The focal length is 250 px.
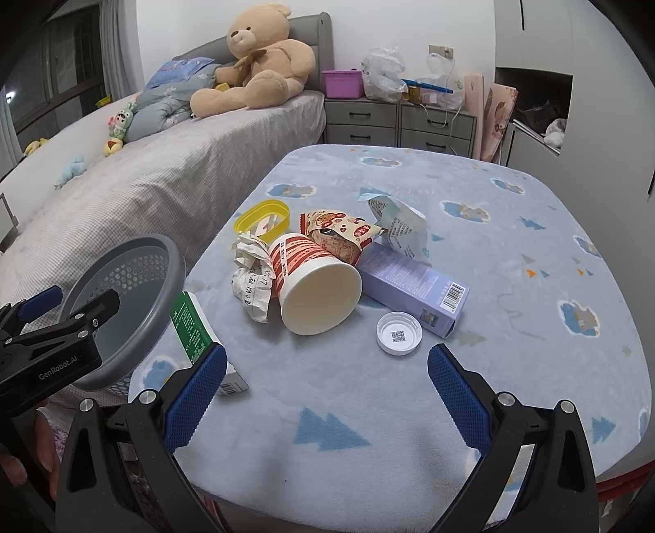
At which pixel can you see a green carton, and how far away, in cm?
[201, 340], 16.5 cm

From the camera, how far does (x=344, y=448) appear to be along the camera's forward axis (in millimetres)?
152

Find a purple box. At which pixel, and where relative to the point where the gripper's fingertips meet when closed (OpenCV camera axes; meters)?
(414, 287), offset (0.075, -0.025, 0.084)

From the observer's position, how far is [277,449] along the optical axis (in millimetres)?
153

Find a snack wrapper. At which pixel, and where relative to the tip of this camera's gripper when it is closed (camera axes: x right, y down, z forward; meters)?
(340, 234), offset (0.010, -0.072, 0.088)

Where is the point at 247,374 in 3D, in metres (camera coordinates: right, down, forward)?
(-0.069, 0.086, 0.198)

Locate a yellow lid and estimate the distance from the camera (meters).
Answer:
(261, 214), 0.337 meters

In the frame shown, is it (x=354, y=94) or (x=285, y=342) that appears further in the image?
(x=354, y=94)

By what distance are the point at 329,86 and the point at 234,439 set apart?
164.4cm

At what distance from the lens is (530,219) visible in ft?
1.12

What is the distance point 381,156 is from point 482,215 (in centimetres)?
27.8

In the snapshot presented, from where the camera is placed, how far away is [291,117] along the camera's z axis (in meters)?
0.99

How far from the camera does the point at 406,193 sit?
0.40m

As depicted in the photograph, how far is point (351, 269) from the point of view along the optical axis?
0.20 metres

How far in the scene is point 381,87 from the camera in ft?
3.54

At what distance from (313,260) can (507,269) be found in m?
0.25

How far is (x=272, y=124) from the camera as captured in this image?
33.87 inches

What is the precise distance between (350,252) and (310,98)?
1362 millimetres

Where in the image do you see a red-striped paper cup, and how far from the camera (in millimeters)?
(315,287), 192 millimeters

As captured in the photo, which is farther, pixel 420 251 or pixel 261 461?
pixel 420 251

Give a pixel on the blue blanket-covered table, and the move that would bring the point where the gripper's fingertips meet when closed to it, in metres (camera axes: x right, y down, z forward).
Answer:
[512,263], offset (0.244, -0.052, 0.140)

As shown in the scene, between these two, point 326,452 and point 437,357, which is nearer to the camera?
point 437,357

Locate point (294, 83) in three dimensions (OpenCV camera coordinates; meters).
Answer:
(-0.179, -1.016, 1.047)
